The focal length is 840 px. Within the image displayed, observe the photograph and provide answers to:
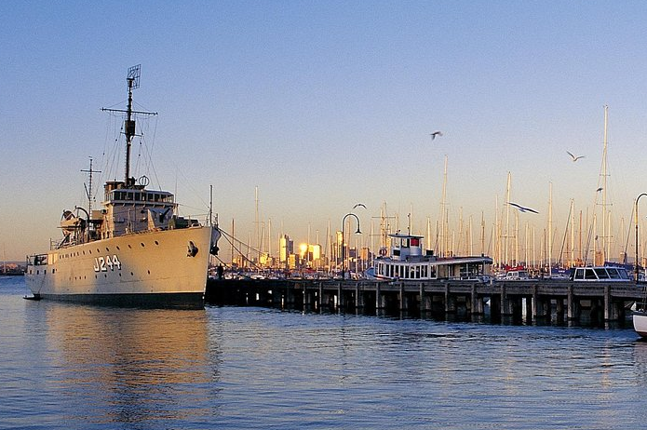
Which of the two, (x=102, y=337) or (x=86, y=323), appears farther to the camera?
(x=86, y=323)

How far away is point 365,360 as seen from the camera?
1379 inches

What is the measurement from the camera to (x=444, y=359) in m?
35.0

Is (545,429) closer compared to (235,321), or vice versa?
(545,429)

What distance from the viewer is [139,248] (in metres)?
68.0

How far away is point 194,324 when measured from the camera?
54528 millimetres

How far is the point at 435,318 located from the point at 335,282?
17.6 meters

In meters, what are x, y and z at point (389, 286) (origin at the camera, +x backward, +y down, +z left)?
(-66.66, 5.65, -5.24)

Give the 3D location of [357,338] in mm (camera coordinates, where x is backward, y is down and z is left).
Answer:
(-44773, 6568, -1784)

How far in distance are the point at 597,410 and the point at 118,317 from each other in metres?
41.8

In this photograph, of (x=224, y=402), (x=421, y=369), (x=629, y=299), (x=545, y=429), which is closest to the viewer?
(x=545, y=429)

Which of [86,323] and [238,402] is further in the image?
[86,323]

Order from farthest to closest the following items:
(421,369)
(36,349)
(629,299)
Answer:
(629,299), (36,349), (421,369)

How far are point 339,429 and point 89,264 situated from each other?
2375 inches

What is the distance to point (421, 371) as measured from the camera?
31.4m

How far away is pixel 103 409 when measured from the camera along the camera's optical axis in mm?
24045

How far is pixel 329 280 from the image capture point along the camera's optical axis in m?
77.3

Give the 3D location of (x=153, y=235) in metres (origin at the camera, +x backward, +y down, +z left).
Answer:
(-66.34, 1.58, 13.45)

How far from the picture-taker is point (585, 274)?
2234 inches

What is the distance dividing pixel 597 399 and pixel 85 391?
631 inches

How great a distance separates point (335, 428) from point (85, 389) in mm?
10150

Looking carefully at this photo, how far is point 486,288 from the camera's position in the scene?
58358 mm

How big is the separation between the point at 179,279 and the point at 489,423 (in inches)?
1871
